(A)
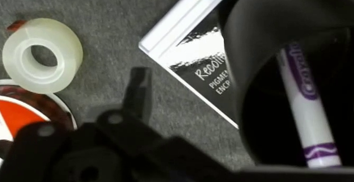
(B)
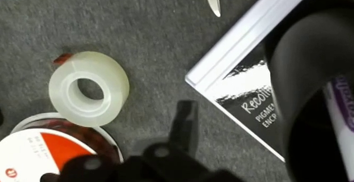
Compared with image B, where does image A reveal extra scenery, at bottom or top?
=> bottom
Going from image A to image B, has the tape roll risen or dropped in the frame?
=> dropped
